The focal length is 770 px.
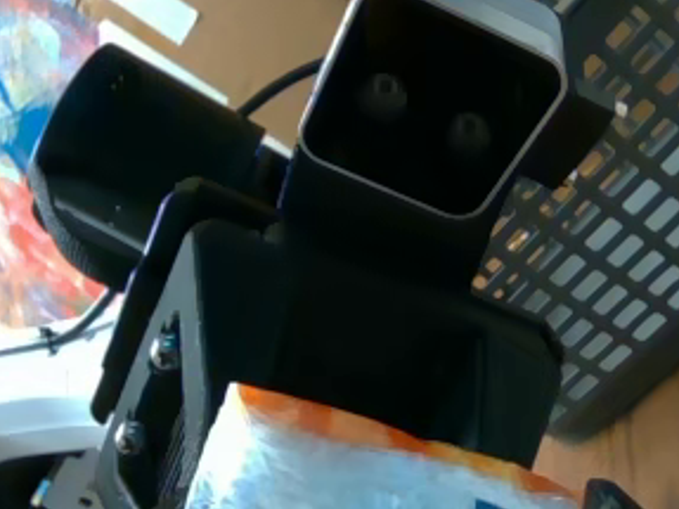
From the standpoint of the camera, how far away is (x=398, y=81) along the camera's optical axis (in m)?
0.147

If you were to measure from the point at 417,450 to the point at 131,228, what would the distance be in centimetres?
16.4

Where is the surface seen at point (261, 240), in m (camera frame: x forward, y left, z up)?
(0.163, 0.016, 0.003)

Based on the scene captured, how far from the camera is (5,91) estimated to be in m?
1.003

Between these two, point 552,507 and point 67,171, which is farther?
point 67,171

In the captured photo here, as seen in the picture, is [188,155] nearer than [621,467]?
Yes

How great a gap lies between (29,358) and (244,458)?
1.018 feet

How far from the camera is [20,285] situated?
1.183 meters

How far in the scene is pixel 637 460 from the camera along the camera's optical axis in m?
0.579

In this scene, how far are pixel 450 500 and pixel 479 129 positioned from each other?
83 mm

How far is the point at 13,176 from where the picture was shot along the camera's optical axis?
1072 mm

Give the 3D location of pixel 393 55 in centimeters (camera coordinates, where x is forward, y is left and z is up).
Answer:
(14.4, -1.0, 3.7)

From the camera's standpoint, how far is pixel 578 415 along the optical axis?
62.2cm

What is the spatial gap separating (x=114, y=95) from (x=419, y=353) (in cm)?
13.6

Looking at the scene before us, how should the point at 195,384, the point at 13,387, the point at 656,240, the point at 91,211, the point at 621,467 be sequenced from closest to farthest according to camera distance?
1. the point at 195,384
2. the point at 91,211
3. the point at 13,387
4. the point at 656,240
5. the point at 621,467

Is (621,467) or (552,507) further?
(621,467)

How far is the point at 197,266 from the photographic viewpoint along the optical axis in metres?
0.152

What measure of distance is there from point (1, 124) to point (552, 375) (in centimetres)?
101.0

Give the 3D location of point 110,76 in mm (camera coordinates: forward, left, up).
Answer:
(240, 70, 54)

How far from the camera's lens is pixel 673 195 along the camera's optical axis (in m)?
0.519

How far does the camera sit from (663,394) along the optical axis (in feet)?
1.956

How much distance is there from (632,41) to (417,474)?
438mm

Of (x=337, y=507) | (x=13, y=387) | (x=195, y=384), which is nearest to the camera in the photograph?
(x=337, y=507)
